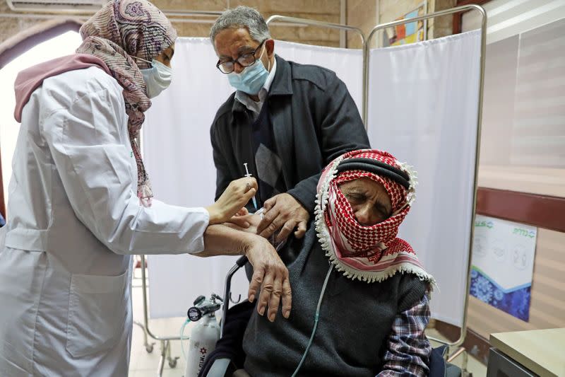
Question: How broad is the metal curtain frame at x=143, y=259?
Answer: It measures about 1.39 m.

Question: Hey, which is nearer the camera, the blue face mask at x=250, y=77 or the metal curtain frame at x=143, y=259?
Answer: The blue face mask is closest.

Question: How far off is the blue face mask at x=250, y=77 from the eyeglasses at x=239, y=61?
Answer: Just about 0.05 m.

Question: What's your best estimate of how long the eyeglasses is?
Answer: Somewhere around 0.14 m.

